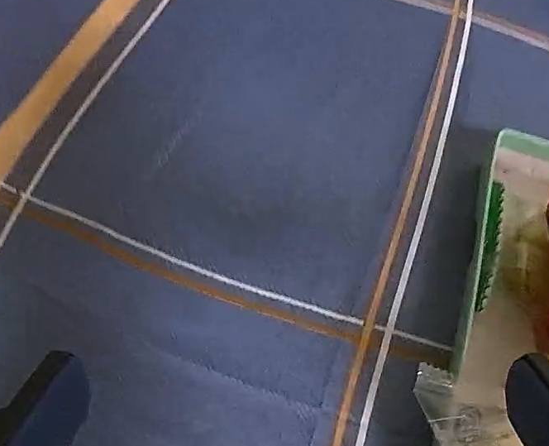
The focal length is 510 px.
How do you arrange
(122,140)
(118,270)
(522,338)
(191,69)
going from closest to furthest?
(522,338), (118,270), (122,140), (191,69)

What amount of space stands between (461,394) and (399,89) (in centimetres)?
18.1

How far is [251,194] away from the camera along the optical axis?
251mm

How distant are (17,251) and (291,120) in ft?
0.528

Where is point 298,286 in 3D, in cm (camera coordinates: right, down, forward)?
(1.1, 2.9, 23.0)

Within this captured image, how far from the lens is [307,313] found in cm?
22.5

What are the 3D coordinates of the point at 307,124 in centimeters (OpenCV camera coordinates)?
(1.8, -5.3, 26.9)

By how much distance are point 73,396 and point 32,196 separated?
18.4 centimetres

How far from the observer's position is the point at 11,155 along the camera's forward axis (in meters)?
0.264

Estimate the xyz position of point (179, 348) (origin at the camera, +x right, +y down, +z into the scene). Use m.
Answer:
(-0.042, 0.055, 0.217)

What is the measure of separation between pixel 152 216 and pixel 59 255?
0.051 metres

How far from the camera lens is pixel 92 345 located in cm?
21.8

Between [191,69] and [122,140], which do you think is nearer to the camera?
[122,140]

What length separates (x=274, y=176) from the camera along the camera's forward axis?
25.5 centimetres

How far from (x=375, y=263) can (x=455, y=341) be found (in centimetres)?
5.3

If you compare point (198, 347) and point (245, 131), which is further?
point (245, 131)

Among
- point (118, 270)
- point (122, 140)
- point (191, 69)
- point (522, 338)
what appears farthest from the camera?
point (191, 69)

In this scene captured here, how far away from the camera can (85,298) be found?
22.7 cm

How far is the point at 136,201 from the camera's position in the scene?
0.250m

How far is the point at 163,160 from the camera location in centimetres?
26.0

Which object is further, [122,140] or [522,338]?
[122,140]

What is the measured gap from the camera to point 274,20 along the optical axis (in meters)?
0.306

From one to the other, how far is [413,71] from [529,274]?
0.142 m
